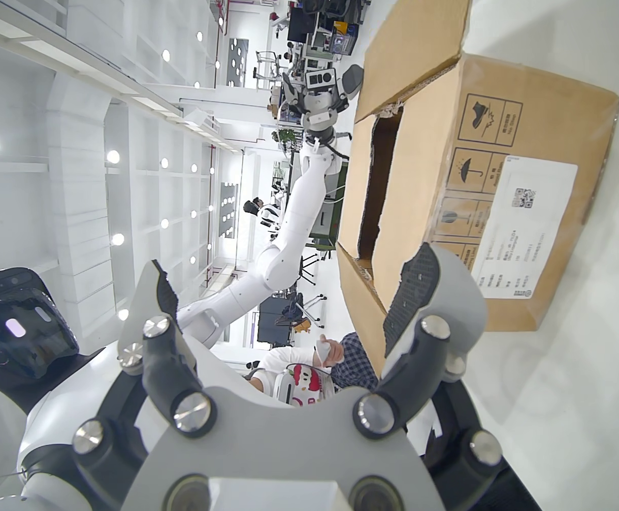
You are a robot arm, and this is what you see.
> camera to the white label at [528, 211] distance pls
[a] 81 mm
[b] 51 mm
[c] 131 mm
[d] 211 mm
[d]
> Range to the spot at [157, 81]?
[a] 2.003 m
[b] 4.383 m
[b]
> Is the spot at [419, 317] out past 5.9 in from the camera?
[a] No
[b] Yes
[a]
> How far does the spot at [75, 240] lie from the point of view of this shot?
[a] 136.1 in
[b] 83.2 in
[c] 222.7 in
[a]
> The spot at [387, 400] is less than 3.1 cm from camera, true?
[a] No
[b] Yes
[a]
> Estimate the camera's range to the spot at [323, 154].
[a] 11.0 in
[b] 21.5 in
[b]
